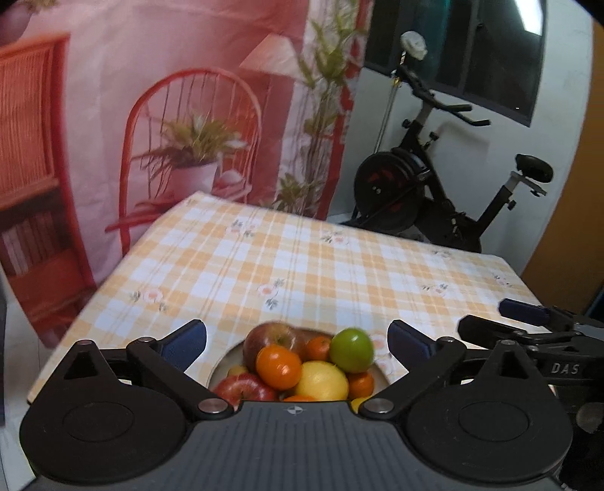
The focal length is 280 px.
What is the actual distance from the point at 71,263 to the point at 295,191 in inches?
30.83

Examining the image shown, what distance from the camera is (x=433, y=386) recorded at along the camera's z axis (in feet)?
0.212

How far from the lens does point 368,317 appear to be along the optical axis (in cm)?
40.1

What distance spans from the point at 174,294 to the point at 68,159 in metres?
0.356

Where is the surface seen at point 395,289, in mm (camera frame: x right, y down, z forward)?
(174, 59, 467)

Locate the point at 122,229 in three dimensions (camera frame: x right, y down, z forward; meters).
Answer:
(-0.404, -0.063, 0.573)

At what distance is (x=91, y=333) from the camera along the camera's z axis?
0.909 feet

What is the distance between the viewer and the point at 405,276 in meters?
0.509

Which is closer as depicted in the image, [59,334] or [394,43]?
[59,334]

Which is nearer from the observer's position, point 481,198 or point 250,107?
point 250,107

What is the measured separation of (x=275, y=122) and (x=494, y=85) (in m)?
1.401

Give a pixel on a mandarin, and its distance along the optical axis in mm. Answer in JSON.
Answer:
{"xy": [278, 367], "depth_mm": 219}

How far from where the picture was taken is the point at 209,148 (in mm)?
659

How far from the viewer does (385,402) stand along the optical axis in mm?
61

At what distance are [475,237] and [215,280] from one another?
1239mm

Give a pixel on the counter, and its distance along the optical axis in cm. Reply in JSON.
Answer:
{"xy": [340, 272], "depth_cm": 48.4}

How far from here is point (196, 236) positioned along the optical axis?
498 millimetres

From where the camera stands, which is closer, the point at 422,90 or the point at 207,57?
the point at 207,57

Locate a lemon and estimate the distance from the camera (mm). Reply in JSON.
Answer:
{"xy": [321, 380], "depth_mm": 234}

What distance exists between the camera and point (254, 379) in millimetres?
225

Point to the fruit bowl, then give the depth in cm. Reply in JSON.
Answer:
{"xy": [227, 359], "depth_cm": 27.5}

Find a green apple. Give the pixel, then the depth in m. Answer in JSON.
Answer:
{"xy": [351, 350], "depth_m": 0.258}
